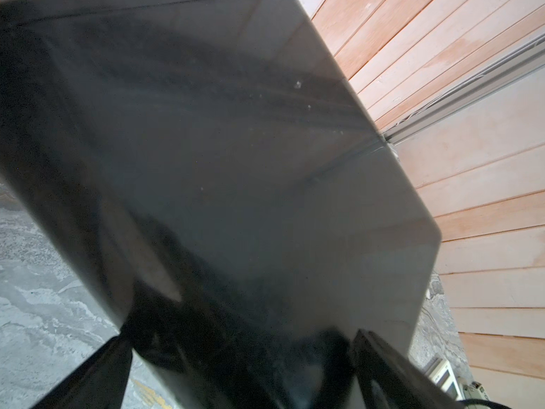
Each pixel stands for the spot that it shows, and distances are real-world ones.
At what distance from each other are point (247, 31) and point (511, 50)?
1.805ft

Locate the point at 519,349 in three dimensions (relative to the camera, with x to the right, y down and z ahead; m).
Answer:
(0.470, 0.264, 0.519)

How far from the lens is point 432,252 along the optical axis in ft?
0.629

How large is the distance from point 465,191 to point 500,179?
0.182 ft

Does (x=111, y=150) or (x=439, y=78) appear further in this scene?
(x=439, y=78)

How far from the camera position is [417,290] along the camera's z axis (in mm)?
159

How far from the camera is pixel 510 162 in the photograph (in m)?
0.514

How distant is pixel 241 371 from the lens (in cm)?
7.8

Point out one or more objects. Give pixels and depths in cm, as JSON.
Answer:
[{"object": "smooth black rounded cabinet", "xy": [203, 156], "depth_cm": 9.8}]

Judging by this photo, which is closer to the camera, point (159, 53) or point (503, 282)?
point (159, 53)

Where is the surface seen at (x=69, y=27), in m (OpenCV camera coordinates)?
(-0.078, -0.064, 0.081)

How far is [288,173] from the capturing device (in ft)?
0.412

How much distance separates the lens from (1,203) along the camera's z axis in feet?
0.541

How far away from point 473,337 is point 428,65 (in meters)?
0.535

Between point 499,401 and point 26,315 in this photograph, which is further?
point 499,401

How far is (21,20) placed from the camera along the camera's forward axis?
0.072 m

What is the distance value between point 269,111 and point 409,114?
567 millimetres

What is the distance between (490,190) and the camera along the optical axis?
53.7 centimetres
